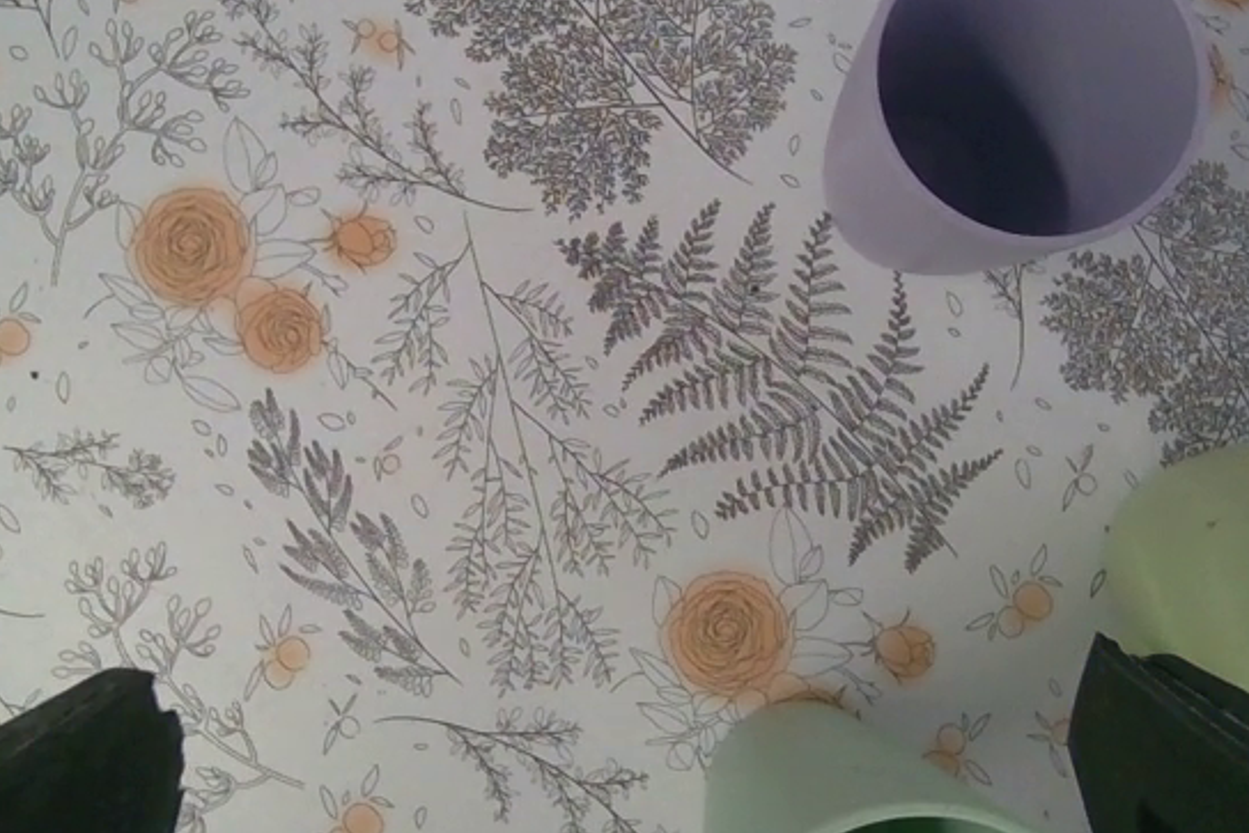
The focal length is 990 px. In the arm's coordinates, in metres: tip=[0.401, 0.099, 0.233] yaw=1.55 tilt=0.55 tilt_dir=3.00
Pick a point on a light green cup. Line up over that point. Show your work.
Light green cup: pixel (813, 813)
Where the gripper would land: (607, 547)
Offset right in the picture ≈ 0.039 m
Offset up in the picture ≈ -0.045 m
Picture right, in the arm's axes = (cos(yaw), sin(yaw)) = (cos(1.55), sin(1.55)) = (0.021, 1.000)
Picture up, in the arm's axes = (-sin(yaw), cos(yaw)) = (-1.000, 0.021)
Move = offset right × picture right + offset up × picture up = 0.039 × (0.021, 1.000) + (-0.045) × (-1.000, 0.021) = (0.046, 0.038) m
New position = tip + move = (0.401, 0.099) + (0.046, 0.038) = (0.447, 0.137) m
Distance to move = √(0.046² + 0.038²) = 0.060 m
Already lined up (within 0.02 m)? 0.060 ≥ 0.02, so no
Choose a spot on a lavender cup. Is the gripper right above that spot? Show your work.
Lavender cup: pixel (1025, 97)
Where the gripper would land: (607, 547)
Offset right in the picture ≈ 0.121 m
Offset up in the picture ≈ 0.131 m
Picture right, in the arm's axes = (cos(yaw), sin(yaw)) = (cos(1.55), sin(1.55)) = (0.021, 1.000)
Picture up, in the arm's axes = (-sin(yaw), cos(yaw)) = (-1.000, 0.021)
Move = offset right × picture right + offset up × picture up = 0.121 × (0.021, 1.000) + 0.131 × (-1.000, 0.021) = (-0.128, 0.124) m
New position = tip + move = (0.401, 0.099) + (-0.128, 0.124) = (0.273, 0.223) m
Distance to move = √((-0.128)² + 0.124²) = 0.178 m
Lined up (within 0.02 m)? 0.178 ≥ 0.02, so no
